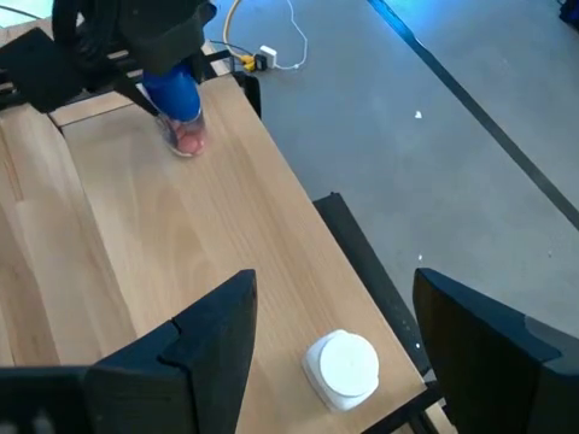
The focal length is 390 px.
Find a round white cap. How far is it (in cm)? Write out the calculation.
Position in the image: (349, 363)
Opposite edges: (348, 333), (348, 396)
Size in the image = 396 - 333 = 63 px
Actual size ~ 3.8 cm
Depth = focal length * actual size / size in the image = 390 * 3.8 / 63 = 23.5 cm
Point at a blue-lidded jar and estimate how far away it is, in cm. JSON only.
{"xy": [171, 88], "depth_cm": 33.5}
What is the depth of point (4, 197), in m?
0.526
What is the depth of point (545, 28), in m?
2.207
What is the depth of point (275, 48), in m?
1.923
